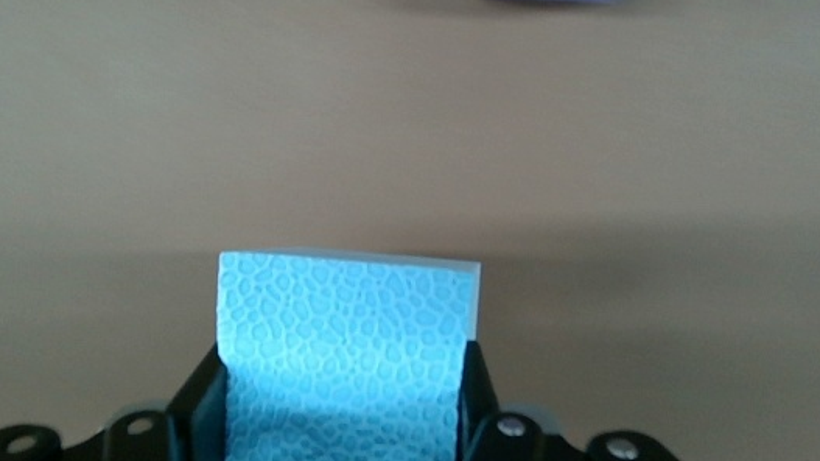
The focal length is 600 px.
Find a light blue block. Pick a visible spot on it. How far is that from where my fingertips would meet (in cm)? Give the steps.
Where the fingertips would meet: pixel (350, 371), depth ≈ 16.4 cm
Light blue block: pixel (343, 344), depth ≈ 13.7 cm
Ahead = object depth - fingertip depth = 13.7 - 16.4 = -2.7 cm
Right of the fingertips ≈ 0.0 cm
Down from the fingertips ≈ -1.6 cm
Total distance = √(ahead² + right² + down²) = √((-2.7)² + 0.0² + (-1.6)²) = 3.1 cm
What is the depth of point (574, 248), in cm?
26.6
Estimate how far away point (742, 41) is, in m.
0.26
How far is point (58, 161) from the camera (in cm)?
27.2
